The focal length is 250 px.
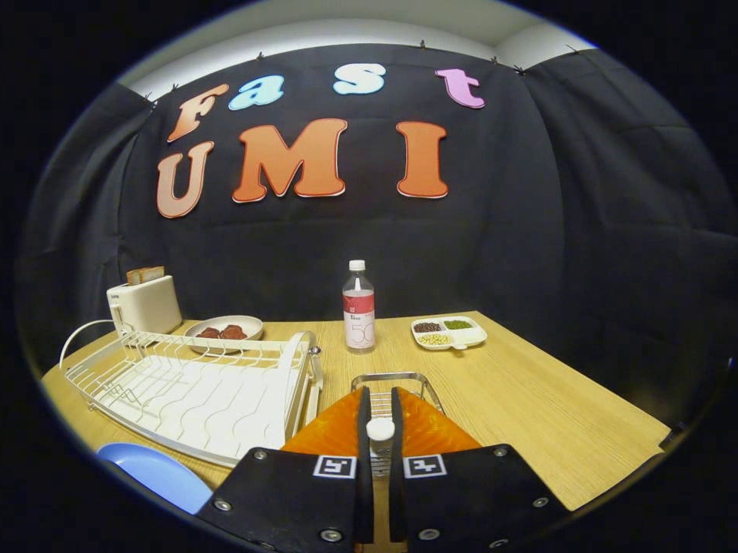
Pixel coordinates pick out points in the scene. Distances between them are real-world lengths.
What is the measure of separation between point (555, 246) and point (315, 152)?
0.855 m

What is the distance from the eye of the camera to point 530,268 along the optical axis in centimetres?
70.8

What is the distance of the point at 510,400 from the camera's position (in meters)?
0.262

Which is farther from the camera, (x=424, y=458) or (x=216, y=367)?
(x=216, y=367)

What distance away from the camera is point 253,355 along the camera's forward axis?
423 millimetres

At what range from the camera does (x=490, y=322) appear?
22.24 inches

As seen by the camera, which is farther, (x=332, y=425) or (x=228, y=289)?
(x=228, y=289)

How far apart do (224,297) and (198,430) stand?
60.4 centimetres

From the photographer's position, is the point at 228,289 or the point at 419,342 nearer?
the point at 419,342

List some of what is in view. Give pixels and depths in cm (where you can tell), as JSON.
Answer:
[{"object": "pale spoon", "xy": [380, 428]}, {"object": "wire basket", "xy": [396, 378]}, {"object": "bottle", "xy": [359, 306], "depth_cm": 44.2}, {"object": "emptied dish rack", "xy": [187, 384], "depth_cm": 29.2}]

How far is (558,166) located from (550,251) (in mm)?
379

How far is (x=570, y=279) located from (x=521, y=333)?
0.929ft

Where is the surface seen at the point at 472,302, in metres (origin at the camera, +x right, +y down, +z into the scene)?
(0.328, 0.092, 0.749)

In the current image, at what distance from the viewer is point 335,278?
72.1cm

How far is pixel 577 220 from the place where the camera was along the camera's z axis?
0.605 metres

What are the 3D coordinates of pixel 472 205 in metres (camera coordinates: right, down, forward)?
(0.313, -0.253, 0.698)

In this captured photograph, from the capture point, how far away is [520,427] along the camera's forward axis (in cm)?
20.3

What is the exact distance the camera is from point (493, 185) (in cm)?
68.5
